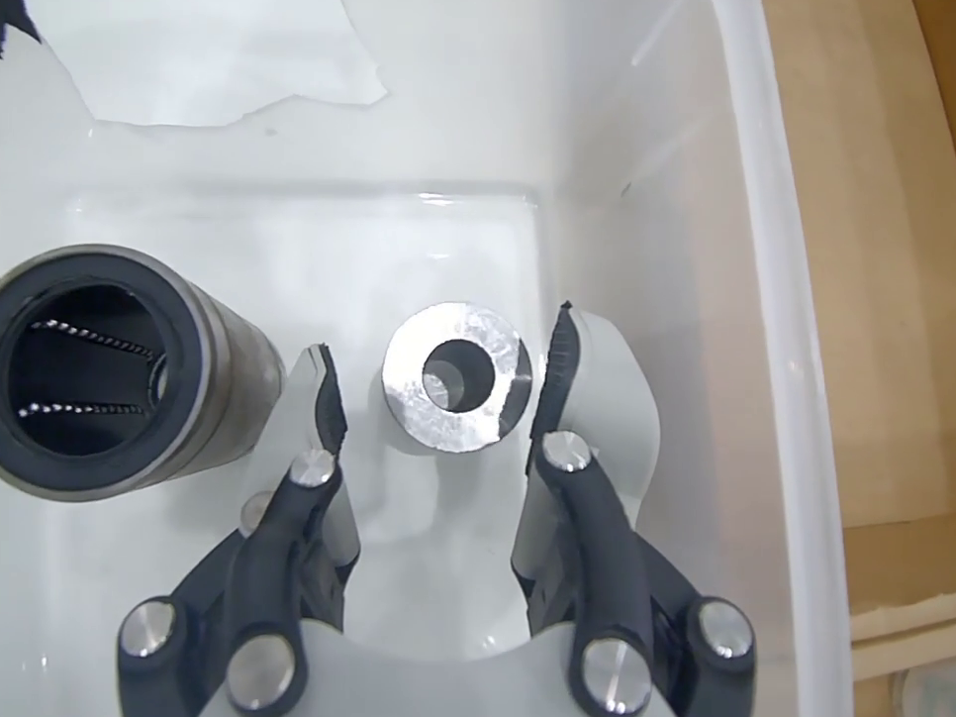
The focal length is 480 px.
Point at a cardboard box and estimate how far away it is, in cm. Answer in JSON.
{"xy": [892, 258], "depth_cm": 19.7}
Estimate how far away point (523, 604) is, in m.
0.166
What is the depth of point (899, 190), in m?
0.203
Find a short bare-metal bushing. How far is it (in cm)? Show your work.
Location: (416, 410)
Edge pixels: (437, 451), (476, 306)
Apparent span = √((476 − 437)² + (451 − 306)²) = 150 px
Real span ≈ 3.8 cm
Depth = focal length × real span ÷ apparent span = 480 × 3.8 ÷ 150 = 12.2 cm
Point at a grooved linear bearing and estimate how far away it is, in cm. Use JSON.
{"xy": [107, 368], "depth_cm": 12.0}
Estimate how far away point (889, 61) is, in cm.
21.4
